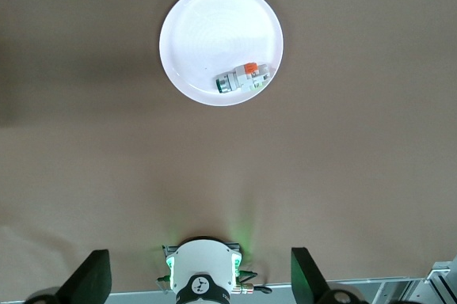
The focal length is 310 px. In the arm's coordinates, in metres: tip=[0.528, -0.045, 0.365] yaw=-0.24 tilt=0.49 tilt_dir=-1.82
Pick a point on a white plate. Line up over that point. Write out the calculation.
White plate: at (222, 28)
Spot straight below the gripper: (211, 43)
Gap right in the image ≈ 0.017 m
Gap up in the image ≈ 0.024 m
Image right, in the arm's axes = (cos(yaw), sin(yaw)) = (cos(-0.24), sin(-0.24)) = (0.971, -0.238)
Image up, in the arm's axes = (-sin(yaw), cos(yaw)) = (0.238, 0.971)
Move = gap right × image right + gap up × image up = 0.017 × (0.971, -0.238) + 0.024 × (0.238, 0.971) = (0.022, 0.019) m
Goal = tip + move = (0.528, -0.045) + (0.022, 0.019) = (0.550, -0.026) m
Length of the move = √(0.022² + 0.019²) = 0.029 m
Already lined up (within 0.02 m)? 0.029 ≥ 0.02, so no
